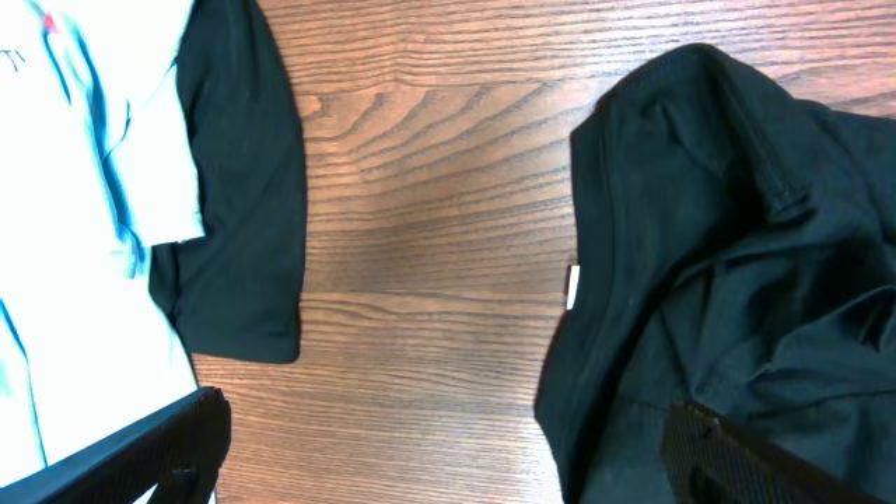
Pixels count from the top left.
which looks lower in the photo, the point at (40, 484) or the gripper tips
the point at (40, 484)

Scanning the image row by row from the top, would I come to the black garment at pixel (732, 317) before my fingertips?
yes

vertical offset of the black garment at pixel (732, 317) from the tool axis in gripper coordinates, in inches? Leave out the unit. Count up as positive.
-2.3

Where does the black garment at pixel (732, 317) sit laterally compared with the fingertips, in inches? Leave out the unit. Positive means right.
5.7

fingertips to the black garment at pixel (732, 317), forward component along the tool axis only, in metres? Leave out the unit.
0.122

